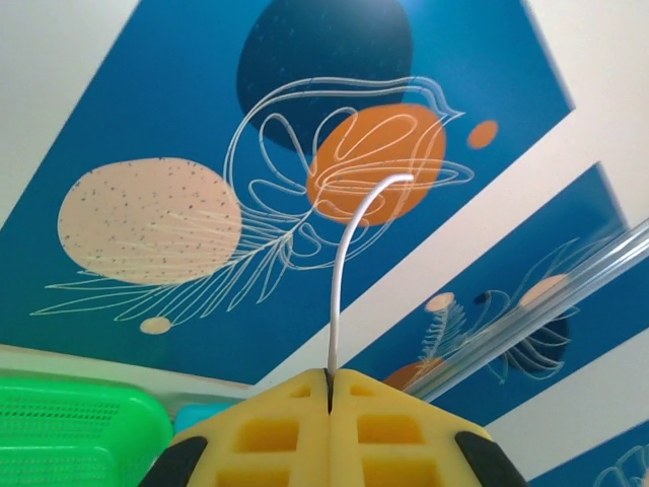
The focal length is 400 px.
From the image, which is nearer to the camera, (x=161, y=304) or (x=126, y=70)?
(x=126, y=70)

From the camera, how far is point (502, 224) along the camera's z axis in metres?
0.58

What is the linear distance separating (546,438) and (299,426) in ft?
2.72

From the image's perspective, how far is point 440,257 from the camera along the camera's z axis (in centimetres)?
58.9

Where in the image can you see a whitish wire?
(335,294)

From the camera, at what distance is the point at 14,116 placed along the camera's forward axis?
29.5 centimetres

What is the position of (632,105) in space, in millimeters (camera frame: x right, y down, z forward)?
(386, -173, 496)

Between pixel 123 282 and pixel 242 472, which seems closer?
pixel 242 472

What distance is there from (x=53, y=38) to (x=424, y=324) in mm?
641

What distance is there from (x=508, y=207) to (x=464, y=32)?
0.28 m

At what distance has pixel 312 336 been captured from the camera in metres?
0.63

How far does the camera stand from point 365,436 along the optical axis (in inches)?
2.83

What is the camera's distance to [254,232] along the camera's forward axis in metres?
0.45

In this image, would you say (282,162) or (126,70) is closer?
(126,70)

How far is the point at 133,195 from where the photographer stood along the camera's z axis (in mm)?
368

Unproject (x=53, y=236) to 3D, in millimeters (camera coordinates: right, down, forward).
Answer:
(-255, -6, 371)

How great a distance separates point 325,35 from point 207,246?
0.799 feet

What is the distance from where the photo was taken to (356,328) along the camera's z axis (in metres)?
0.65
